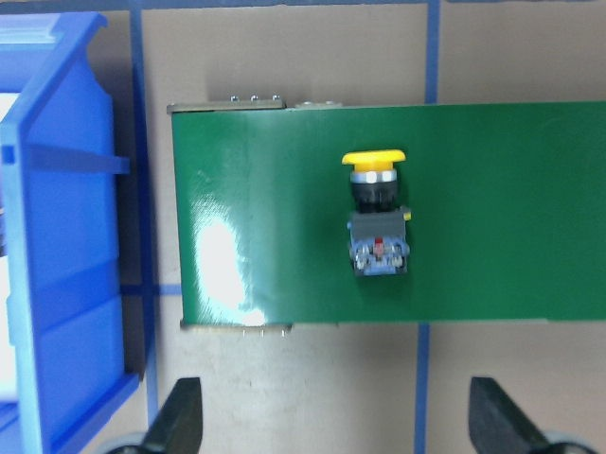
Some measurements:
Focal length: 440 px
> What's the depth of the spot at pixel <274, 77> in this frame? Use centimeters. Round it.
roughly 36 cm
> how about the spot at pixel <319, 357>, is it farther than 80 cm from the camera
no
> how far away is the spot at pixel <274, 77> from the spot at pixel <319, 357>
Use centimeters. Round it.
roughly 24 cm
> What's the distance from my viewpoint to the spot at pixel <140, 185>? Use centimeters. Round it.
roughly 38 cm
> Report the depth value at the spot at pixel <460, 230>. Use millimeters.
roughly 303 mm
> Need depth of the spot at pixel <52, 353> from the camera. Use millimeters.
roughly 282 mm
